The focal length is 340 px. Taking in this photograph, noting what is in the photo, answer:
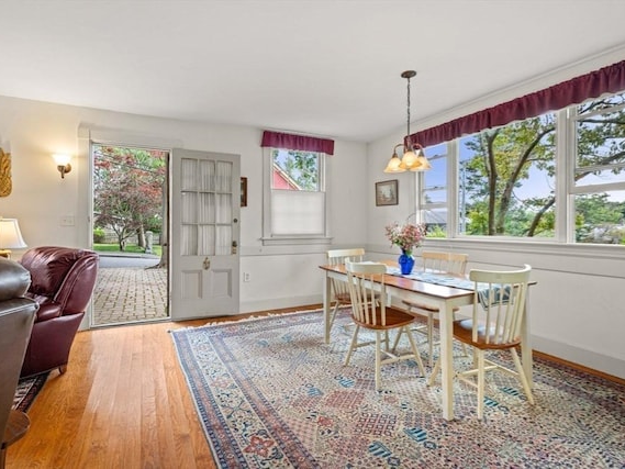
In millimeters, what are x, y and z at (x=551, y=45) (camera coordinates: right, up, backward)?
(1764, 1394, -2533)

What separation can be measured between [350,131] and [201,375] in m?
3.56

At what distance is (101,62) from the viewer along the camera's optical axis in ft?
8.67

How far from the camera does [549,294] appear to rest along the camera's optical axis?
119 inches

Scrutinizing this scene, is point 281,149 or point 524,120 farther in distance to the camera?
point 281,149

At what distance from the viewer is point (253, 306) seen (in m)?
4.49

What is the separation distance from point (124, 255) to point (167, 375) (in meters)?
7.96

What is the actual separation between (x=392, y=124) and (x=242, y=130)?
197 cm

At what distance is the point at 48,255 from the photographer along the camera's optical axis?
8.80 ft

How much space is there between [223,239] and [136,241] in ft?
24.3

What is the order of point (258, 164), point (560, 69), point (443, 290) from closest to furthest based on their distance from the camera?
point (443, 290)
point (560, 69)
point (258, 164)

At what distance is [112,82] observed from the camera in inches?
119

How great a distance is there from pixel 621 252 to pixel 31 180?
5.35 m

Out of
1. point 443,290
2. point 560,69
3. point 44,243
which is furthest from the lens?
point 44,243

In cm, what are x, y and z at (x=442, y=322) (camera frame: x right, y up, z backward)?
(80, -54, -211)

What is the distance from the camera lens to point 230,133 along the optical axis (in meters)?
4.36

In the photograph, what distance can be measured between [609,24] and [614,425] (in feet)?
8.24

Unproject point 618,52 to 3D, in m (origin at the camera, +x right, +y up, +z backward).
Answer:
(2.28, 1.36, -2.57)

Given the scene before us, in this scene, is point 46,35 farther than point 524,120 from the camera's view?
No

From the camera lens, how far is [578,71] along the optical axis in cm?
280

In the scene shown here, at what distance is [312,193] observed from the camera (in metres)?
4.94

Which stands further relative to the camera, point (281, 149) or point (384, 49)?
point (281, 149)

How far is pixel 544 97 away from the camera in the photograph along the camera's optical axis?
116 inches
